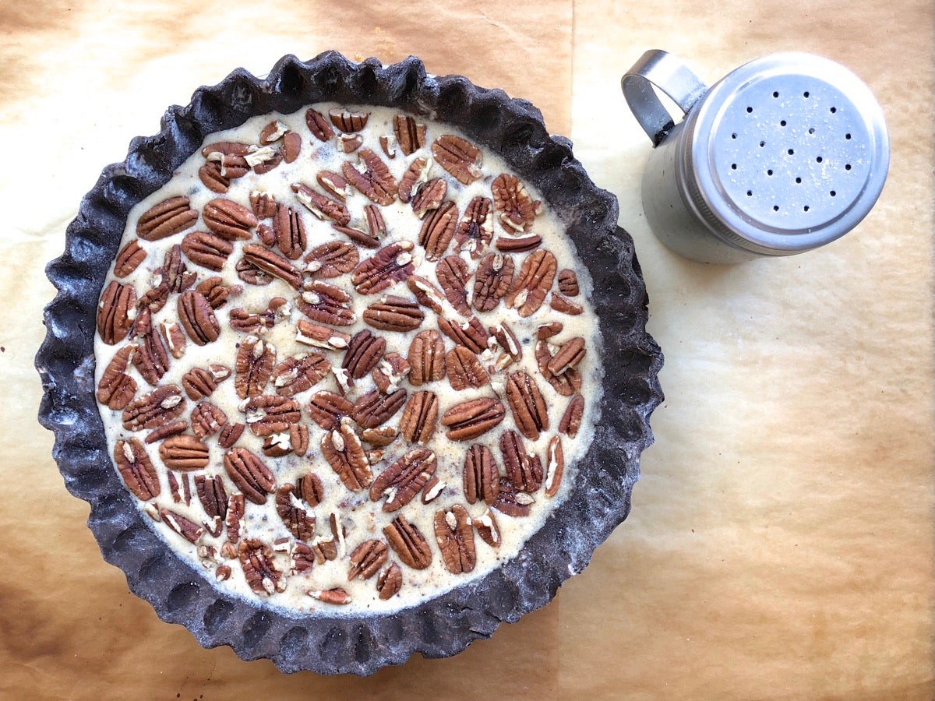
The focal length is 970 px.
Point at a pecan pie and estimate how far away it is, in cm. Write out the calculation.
Location: (365, 366)
Edge pixels: (322, 670), (407, 62)
Span in the image = √((407 - 322)² + (670 - 62)²) = 614 px
Actual span ≈ 24.8 cm
Distance = focal length · actual span / span in the image = 970 · 24.8 / 614 = 39.2 cm
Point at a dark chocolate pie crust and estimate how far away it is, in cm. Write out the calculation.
Location: (466, 598)
Edge pixels: (40, 420), (643, 327)
Span in the image = √((643 - 40)² + (420 - 327)²) = 610 px
Actual span ≈ 24.2 cm
Distance = focal length · actual span / span in the image = 970 · 24.2 / 610 = 38.5 cm
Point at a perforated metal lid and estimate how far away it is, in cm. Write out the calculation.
Location: (785, 154)
Edge pixels: (696, 205), (875, 102)
Span in the image = √((875 - 696)² + (205 - 102)²) = 207 px
Actual span ≈ 7.8 cm
Distance = focal length · actual span / span in the image = 970 · 7.8 / 207 = 36.6 cm
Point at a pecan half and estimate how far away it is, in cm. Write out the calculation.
Location: (455, 539)
Edge pixels: (450, 508), (462, 573)
Span in the image = √((462 - 450)² + (573 - 508)²) = 66 px
Actual span ≈ 2.7 cm
Distance = focal length · actual span / span in the image = 970 · 2.7 / 66 = 39.7 cm
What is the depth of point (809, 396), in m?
0.440
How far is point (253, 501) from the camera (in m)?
0.392
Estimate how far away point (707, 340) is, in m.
0.437
